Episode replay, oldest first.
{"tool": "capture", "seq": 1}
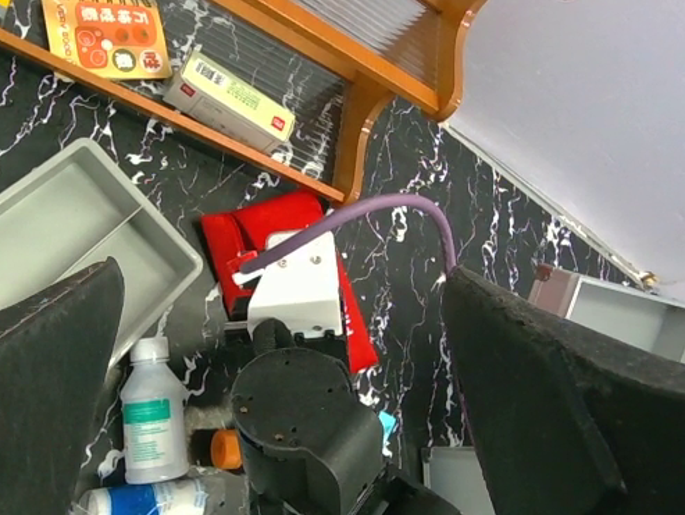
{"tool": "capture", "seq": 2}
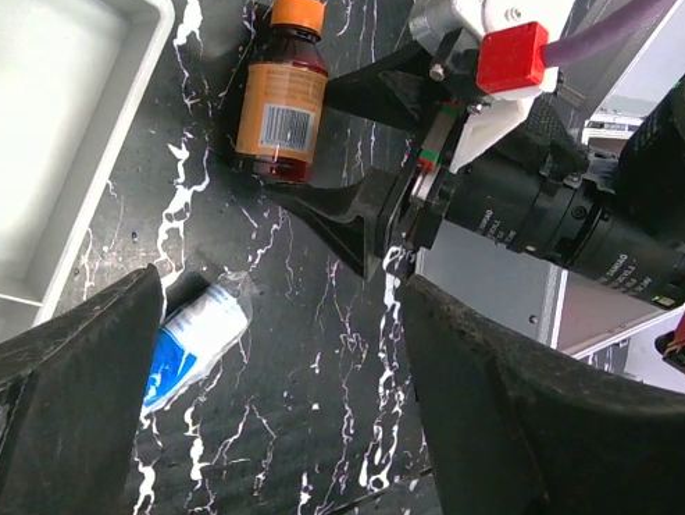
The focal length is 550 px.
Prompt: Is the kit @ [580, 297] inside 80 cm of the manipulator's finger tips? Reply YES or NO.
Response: YES.

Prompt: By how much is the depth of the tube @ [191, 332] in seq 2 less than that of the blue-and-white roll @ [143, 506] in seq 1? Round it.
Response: 9 cm.

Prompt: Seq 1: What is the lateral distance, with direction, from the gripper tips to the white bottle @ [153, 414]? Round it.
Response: Left: 9 cm.

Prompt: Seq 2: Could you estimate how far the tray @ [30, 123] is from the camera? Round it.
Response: Approximately 25 cm.

